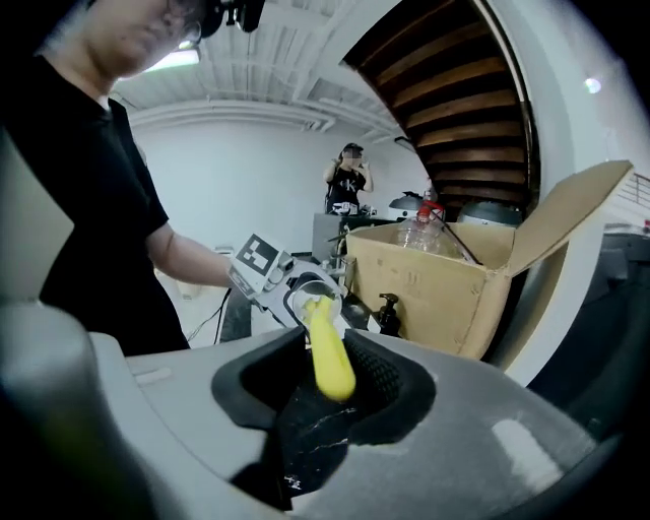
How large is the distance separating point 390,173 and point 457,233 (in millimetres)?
2628

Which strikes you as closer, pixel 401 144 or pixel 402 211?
pixel 402 211

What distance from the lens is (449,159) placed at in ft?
4.297

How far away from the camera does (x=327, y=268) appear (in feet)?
2.253

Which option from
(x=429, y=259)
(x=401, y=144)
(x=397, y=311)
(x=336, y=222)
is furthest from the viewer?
(x=401, y=144)

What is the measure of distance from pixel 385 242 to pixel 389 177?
2624 millimetres

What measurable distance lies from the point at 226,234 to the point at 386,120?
117.22 inches

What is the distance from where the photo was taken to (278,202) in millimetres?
2292

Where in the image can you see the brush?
[328,355]

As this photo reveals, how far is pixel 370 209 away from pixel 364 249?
0.894 metres

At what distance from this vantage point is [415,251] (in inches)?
12.19

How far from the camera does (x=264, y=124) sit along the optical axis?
6.071ft

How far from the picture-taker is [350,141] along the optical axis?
241.7 centimetres

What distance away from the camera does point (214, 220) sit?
6.564ft

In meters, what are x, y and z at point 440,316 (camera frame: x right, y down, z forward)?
(0.246, 0.133, 0.271)

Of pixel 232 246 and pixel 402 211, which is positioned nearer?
pixel 402 211

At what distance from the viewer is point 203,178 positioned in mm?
1767

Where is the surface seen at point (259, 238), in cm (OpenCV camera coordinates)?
(-10.3, -2.6, 22.9)
